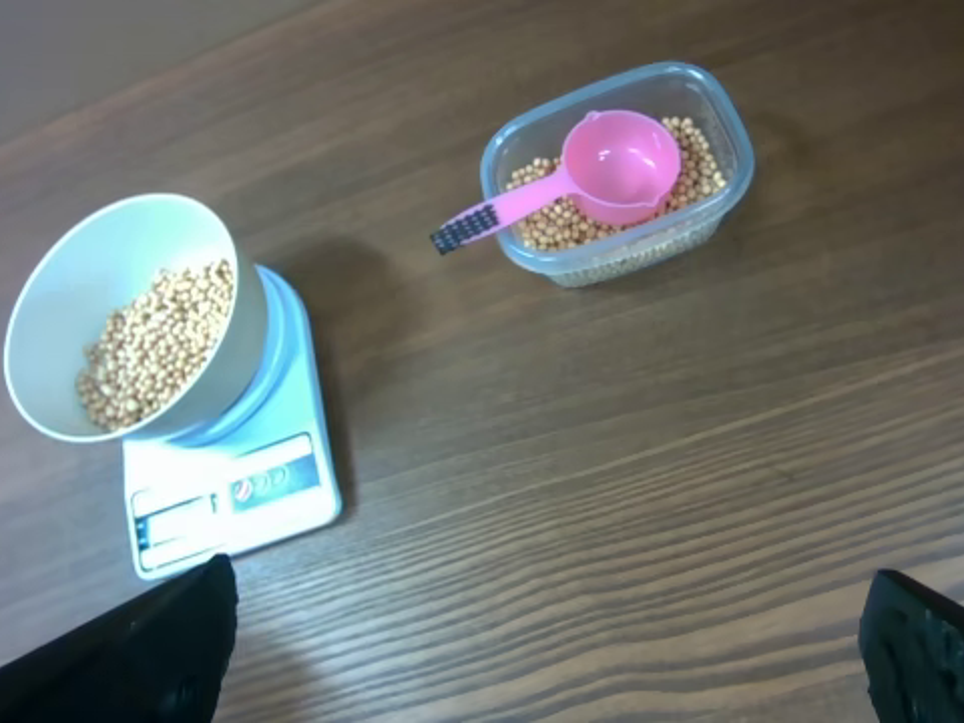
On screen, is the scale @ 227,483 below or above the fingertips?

above

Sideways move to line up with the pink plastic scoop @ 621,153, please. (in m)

0.046 right

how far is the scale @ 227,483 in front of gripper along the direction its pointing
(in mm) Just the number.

292

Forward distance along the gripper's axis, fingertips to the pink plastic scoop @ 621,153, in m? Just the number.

0.384

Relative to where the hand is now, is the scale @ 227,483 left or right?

left

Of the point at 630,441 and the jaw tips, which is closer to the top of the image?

the point at 630,441

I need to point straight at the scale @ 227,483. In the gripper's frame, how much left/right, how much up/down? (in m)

0.220 left, 0.187 down

